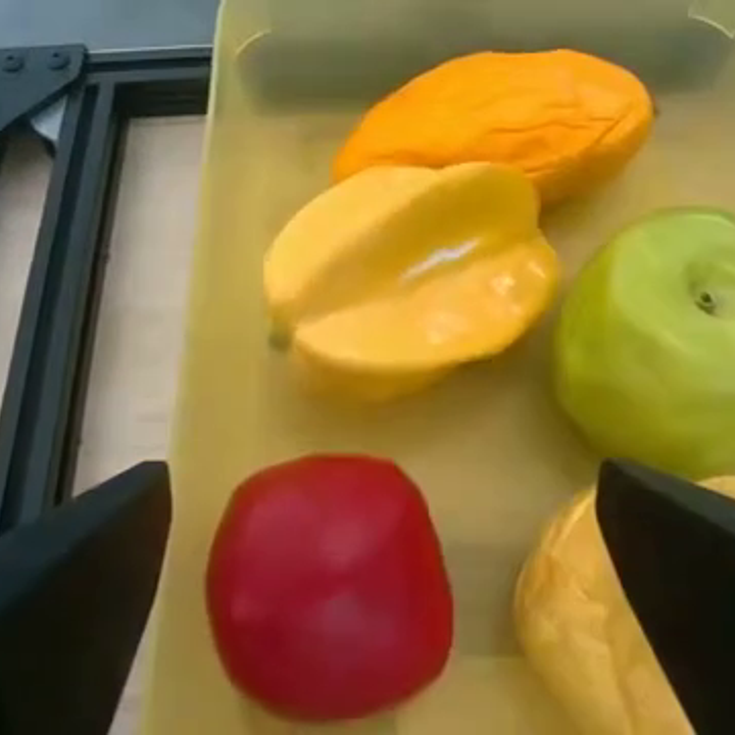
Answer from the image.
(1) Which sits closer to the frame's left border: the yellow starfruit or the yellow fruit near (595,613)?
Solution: The yellow starfruit.
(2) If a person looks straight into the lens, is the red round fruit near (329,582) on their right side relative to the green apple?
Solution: Yes.
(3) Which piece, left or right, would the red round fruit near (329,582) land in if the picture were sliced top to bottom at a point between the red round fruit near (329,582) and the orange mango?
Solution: Left.
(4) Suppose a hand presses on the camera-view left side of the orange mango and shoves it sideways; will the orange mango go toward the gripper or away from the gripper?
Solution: Away from the gripper.
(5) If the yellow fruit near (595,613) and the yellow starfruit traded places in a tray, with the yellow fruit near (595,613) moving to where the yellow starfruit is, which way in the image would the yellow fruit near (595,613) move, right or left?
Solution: Left.
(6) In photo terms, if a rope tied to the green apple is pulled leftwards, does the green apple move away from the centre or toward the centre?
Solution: Toward the centre.
